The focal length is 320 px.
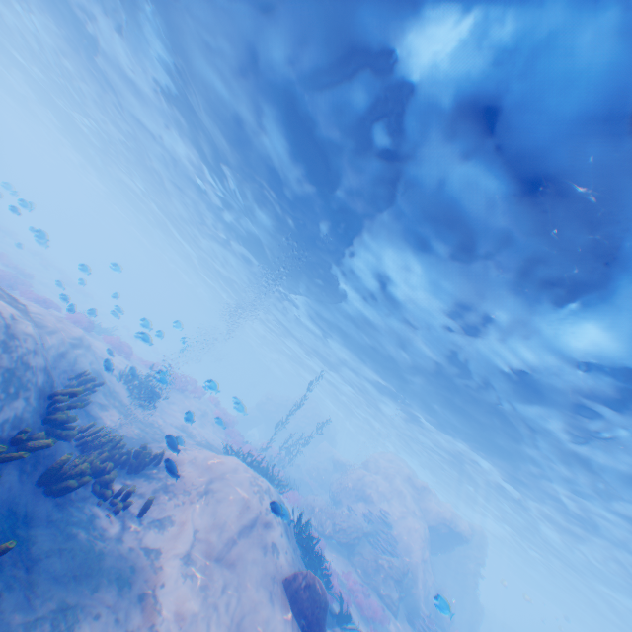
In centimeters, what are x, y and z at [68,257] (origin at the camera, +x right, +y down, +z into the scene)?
(-5749, -1365, 7344)

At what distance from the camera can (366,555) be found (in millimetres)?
17703

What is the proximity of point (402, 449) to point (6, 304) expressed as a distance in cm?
4423

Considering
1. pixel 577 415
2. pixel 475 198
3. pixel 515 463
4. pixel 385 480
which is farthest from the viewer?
pixel 385 480

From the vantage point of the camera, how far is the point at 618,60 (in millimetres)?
5125

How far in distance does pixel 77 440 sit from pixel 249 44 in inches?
490

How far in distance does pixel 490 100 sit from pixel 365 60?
3225 millimetres

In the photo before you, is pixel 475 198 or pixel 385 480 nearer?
pixel 475 198

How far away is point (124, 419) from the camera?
11.6m

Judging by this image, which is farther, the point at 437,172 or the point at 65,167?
the point at 65,167

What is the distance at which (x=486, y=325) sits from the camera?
12.1 m

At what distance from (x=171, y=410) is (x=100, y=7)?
63.9 feet

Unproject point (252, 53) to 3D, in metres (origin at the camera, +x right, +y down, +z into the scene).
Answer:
(-2.03, -8.34, 10.05)

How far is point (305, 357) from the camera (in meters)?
40.7

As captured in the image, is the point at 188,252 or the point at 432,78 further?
the point at 188,252

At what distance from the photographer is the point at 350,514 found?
1956cm

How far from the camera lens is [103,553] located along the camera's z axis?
6.05 m

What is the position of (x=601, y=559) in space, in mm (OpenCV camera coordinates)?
(20285, 17272, 22422)

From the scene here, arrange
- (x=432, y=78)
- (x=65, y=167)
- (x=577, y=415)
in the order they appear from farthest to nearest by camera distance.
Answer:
1. (x=65, y=167)
2. (x=577, y=415)
3. (x=432, y=78)

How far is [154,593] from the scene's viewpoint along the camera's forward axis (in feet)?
20.0

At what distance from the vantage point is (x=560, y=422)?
44.5 feet

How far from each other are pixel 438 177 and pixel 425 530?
73.4 feet

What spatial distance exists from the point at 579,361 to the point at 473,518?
152 ft
